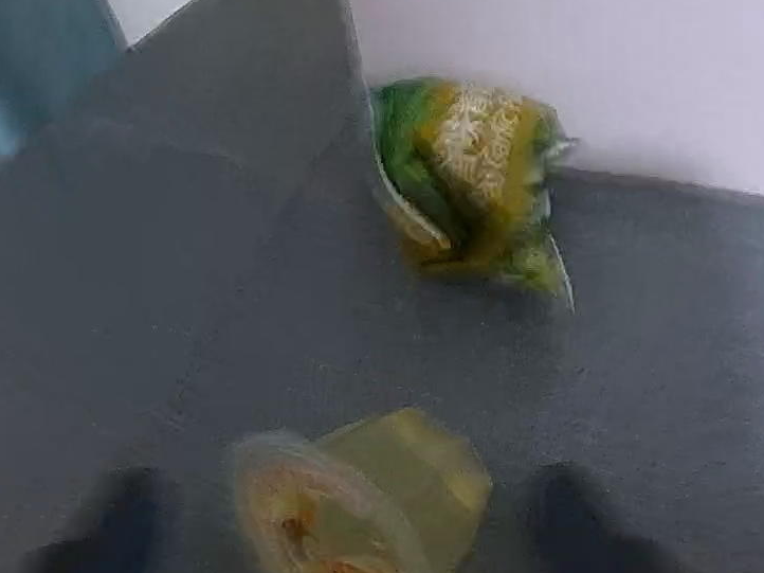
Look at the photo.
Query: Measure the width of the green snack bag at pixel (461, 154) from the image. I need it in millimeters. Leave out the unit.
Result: 37
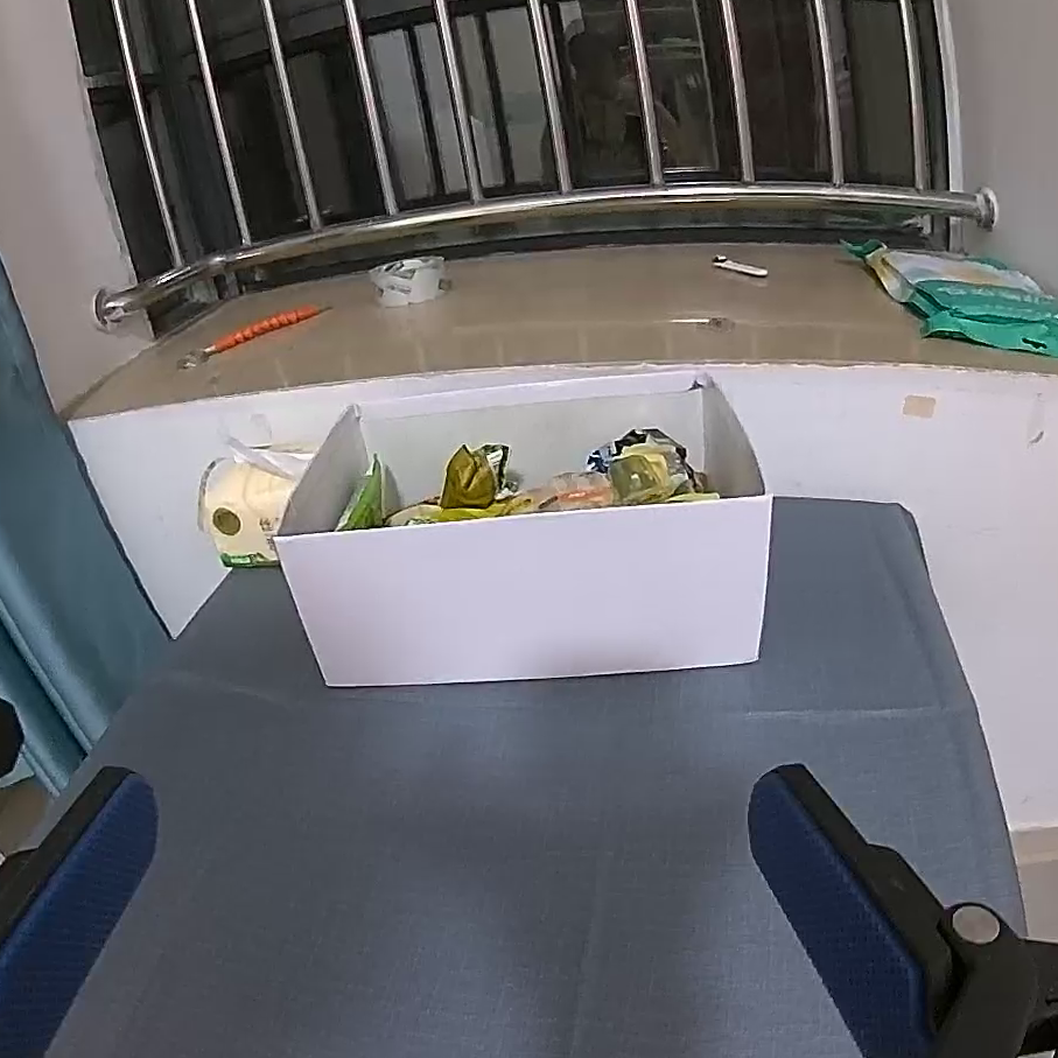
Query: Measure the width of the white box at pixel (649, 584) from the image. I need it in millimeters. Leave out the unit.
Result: 277
